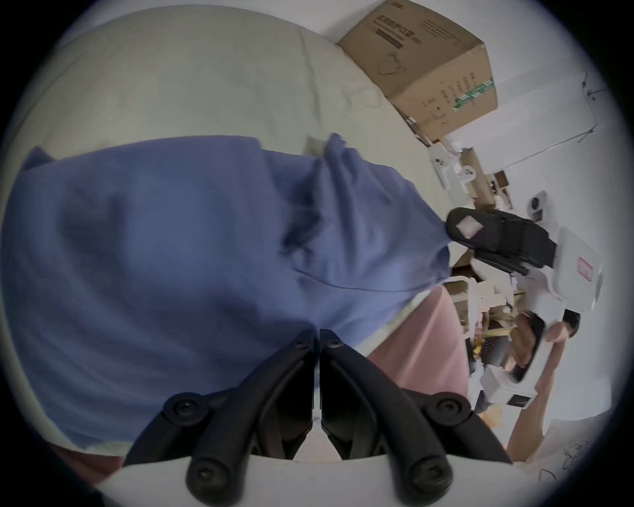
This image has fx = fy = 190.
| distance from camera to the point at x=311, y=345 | 8.3 centimeters |
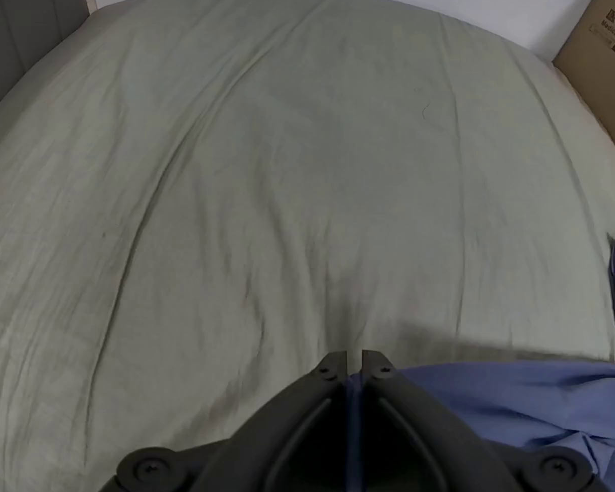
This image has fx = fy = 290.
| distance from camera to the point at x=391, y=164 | 25.8 centimeters |
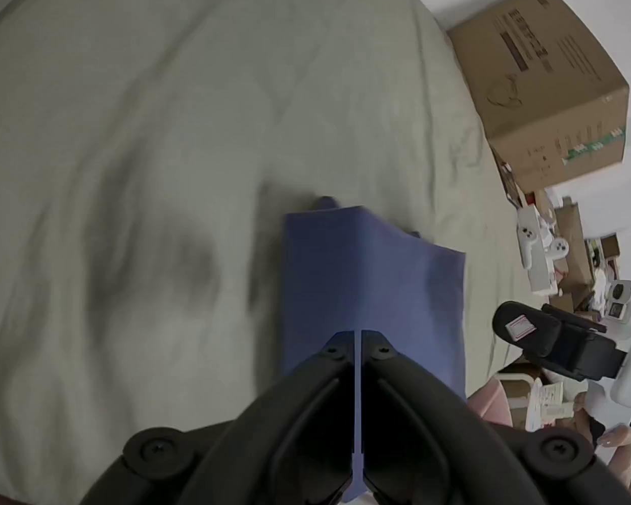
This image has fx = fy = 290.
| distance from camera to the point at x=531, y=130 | 62.9 centimeters |
